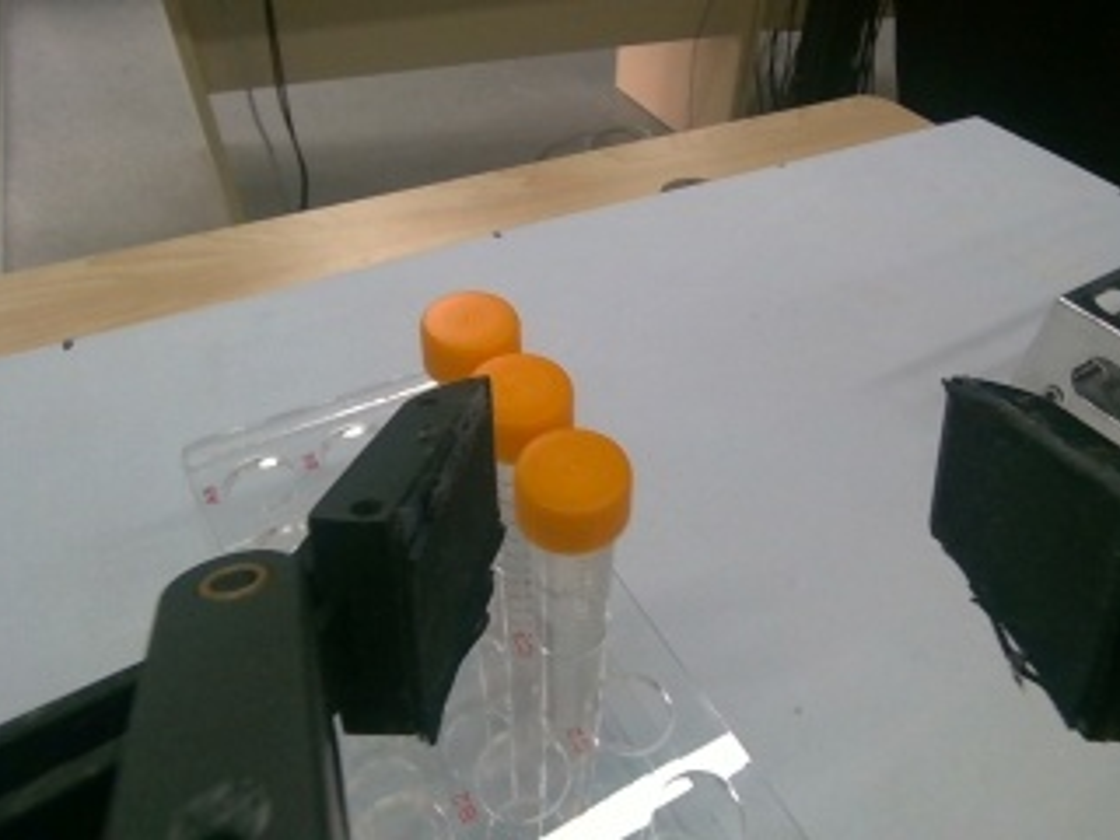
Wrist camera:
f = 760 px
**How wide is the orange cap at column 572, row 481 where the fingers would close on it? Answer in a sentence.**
A gripper closing on the orange cap at column 572, row 481 needs an opening of about 1.9 centimetres.

